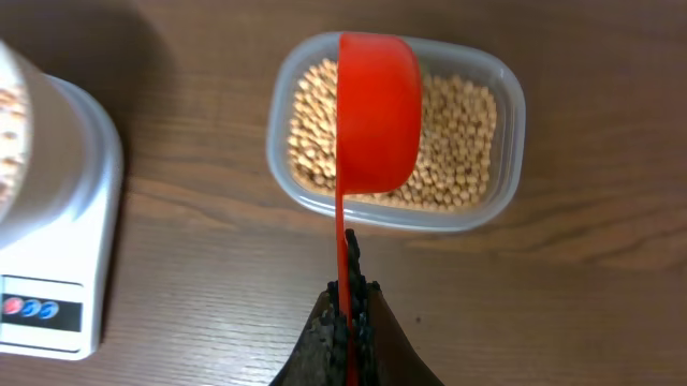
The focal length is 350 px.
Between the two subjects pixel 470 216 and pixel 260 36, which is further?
pixel 260 36

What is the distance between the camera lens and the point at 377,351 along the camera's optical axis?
63 mm

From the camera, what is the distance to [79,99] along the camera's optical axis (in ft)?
0.90

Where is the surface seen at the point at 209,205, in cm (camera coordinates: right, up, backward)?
(-10.9, -1.2, -29.0)

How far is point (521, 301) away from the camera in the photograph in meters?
0.28

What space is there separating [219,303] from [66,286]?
0.382 feet

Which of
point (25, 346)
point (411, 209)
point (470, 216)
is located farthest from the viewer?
point (25, 346)

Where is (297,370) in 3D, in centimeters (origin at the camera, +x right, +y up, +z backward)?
(-0.8, -3.2, -6.2)

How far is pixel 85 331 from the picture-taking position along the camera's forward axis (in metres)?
0.27

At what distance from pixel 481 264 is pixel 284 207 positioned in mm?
167

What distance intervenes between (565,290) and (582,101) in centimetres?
15.8

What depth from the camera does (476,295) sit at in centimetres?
27.9

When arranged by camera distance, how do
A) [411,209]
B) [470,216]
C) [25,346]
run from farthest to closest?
[25,346] → [411,209] → [470,216]

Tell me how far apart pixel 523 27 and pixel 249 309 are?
332mm

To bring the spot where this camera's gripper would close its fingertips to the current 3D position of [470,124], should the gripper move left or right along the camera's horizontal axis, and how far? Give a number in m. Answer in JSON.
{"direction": "right", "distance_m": 0.091}

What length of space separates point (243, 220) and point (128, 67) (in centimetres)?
17.0

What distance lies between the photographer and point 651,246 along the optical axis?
28.0 cm

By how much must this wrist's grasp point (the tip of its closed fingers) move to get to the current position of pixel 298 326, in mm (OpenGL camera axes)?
(-33, -75, -186)

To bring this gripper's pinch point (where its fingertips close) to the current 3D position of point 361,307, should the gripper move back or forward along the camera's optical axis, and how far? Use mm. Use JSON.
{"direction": "back", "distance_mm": 17}

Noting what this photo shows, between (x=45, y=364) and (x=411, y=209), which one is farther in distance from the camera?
(x=45, y=364)

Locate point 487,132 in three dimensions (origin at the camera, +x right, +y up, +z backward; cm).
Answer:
(10.1, 4.0, -23.8)

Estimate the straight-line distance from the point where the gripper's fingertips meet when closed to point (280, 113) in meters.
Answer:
0.16

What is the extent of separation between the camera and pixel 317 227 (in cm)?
28.7

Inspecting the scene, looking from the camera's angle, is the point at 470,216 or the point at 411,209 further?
the point at 411,209

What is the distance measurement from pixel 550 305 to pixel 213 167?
0.30 meters

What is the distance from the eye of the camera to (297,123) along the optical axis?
0.768 ft

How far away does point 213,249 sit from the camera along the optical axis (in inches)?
11.30
